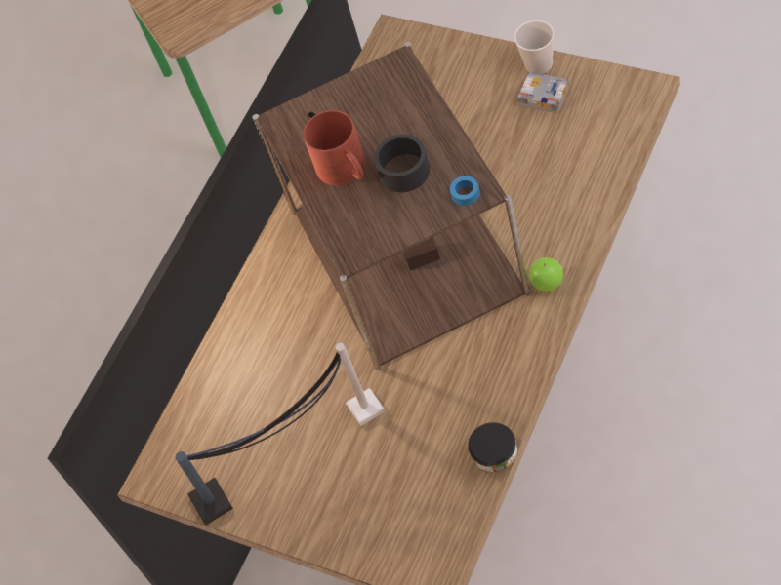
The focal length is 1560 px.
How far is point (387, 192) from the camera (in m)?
2.751
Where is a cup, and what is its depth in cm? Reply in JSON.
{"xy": [535, 45], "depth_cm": 324.2}
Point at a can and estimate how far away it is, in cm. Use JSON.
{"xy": [492, 447], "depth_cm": 275.7}
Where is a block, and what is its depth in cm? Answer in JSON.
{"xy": [422, 253], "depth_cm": 299.1}
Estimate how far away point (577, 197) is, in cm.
305.2
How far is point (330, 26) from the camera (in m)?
3.395
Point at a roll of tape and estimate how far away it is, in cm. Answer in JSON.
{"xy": [468, 197], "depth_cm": 268.9}
